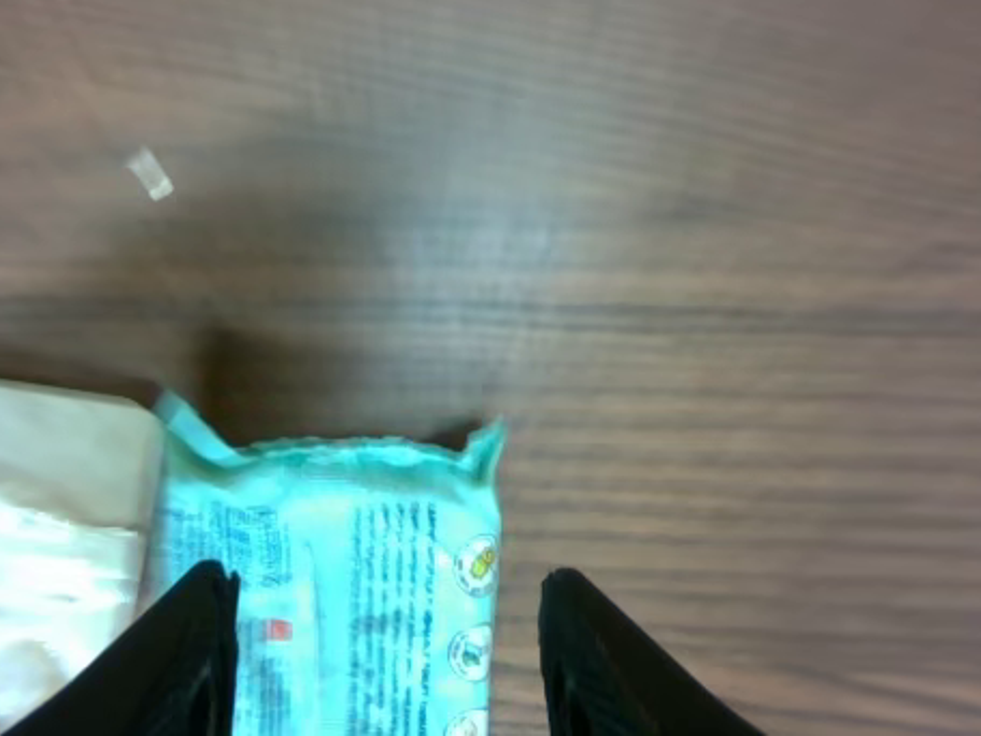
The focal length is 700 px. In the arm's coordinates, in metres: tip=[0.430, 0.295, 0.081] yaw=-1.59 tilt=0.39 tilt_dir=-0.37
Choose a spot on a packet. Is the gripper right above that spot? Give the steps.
Packet: at (338, 575)
Spot straight below the gripper: (372, 494)
Offset right in the image ≈ -0.007 m
Offset up in the image ≈ -0.017 m
Image right, in the arm's axes = (cos(yaw), sin(yaw)) = (cos(-1.59), sin(-1.59)) = (-0.019, -1.000)
Image up, in the arm's axes = (-sin(yaw), cos(yaw)) = (1.000, -0.019)
Move = offset right · image right + offset up · image up = -0.007 · (-0.019, -1.000) + (-0.017) · (1.000, -0.019) = (-0.017, 0.007) m
Goal = tip + move = (0.430, 0.295) + (-0.017, 0.007) = (0.413, 0.302) m
Length of the move = √((-0.017)² + 0.007²) = 0.018 m
Lined up (within 0.02 m)? 0.018 < 0.02, so yes
